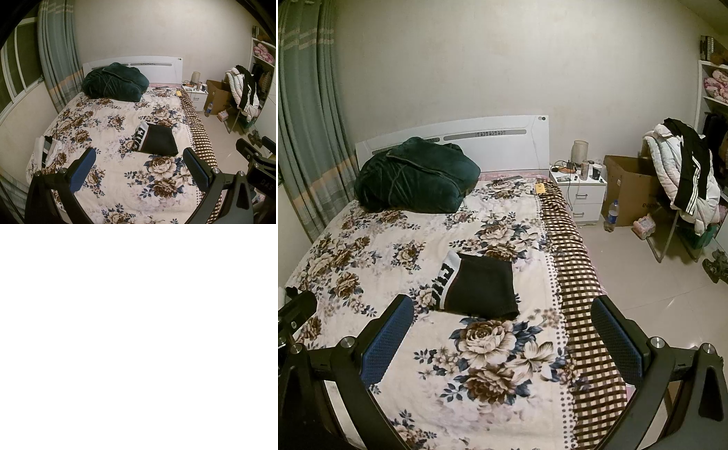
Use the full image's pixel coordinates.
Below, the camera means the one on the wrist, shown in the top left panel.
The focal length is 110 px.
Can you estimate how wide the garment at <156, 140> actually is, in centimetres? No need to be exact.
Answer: Maybe 31 centimetres.
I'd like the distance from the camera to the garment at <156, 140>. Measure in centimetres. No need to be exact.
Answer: Roughly 74 centimetres from the viewpoint.
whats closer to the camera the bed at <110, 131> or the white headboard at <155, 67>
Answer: That's the bed.
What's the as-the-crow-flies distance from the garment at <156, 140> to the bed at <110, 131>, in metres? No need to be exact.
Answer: They're about 0.41 metres apart.
